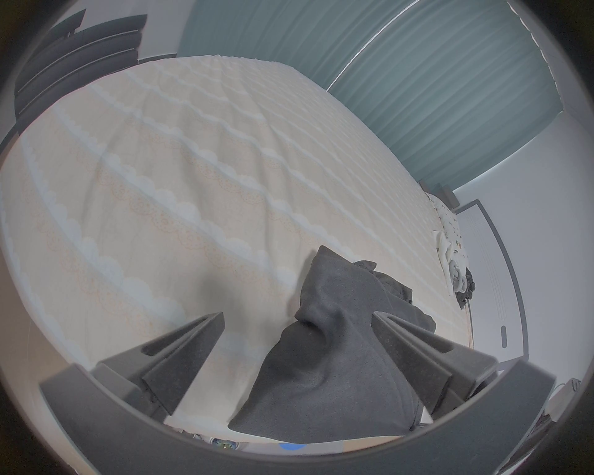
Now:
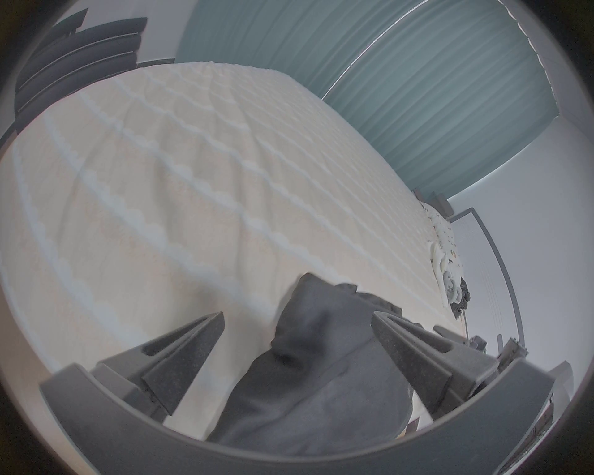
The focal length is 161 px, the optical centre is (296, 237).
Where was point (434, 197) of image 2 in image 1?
[439, 188]
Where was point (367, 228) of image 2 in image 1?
[377, 215]
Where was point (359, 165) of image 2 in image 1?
[366, 155]
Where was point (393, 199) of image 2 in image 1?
[400, 189]
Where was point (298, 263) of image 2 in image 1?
[318, 241]
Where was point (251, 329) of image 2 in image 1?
[280, 300]
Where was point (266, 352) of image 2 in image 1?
[294, 322]
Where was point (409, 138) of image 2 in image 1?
[414, 129]
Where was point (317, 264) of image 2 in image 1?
[335, 244]
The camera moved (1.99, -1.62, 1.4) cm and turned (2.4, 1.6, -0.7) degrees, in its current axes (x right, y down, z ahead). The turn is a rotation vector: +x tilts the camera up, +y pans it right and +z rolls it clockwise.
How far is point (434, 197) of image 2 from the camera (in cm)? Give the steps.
Match in image 1: (439, 188)
Lens distortion: too large to triangulate
Depth: about 147.4 cm
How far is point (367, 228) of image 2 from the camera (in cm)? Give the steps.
Match in image 1: (377, 215)
Lens distortion: small
Without the rotation = (377, 215) rotated by (-2.4, -1.6, 0.7) degrees = (371, 223)
Disparity in y = 223 - 228 = -5 px, too small to triangulate
Depth: about 33.5 cm
